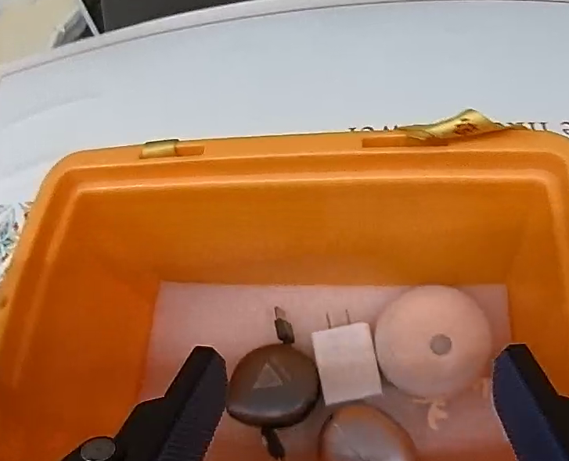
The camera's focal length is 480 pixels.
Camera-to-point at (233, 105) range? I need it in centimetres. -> The point at (233, 105) sits about 47.7 centimetres away.
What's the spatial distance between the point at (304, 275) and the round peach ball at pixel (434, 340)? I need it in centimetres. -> I get 9.9 centimetres.
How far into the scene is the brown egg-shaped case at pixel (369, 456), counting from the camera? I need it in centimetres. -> Estimated at 24.3 centimetres.
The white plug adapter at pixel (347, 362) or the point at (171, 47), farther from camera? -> the point at (171, 47)
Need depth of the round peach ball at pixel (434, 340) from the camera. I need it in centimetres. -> About 26.1 centimetres from the camera.
